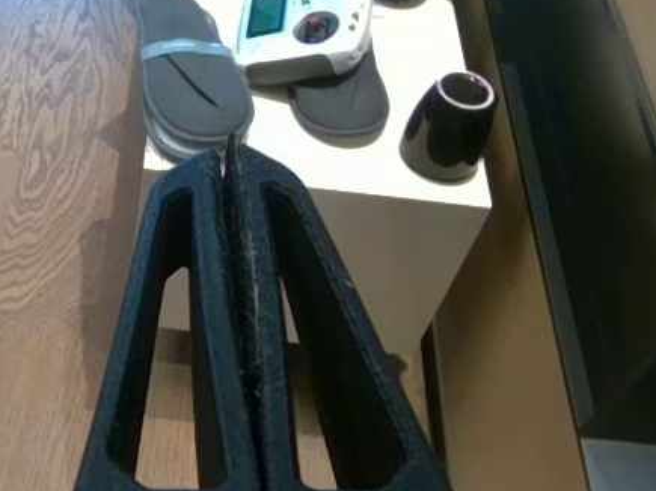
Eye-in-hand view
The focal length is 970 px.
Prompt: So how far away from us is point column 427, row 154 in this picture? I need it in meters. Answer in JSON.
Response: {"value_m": 1.101}

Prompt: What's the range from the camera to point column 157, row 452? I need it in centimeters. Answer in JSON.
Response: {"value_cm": 126.1}

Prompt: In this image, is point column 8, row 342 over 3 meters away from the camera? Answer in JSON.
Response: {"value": false}

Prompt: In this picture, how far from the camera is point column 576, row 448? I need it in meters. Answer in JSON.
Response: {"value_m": 0.982}

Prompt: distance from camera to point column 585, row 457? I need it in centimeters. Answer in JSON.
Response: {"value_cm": 96.6}

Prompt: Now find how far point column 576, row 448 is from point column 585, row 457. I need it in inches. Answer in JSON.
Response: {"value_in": 0.7}

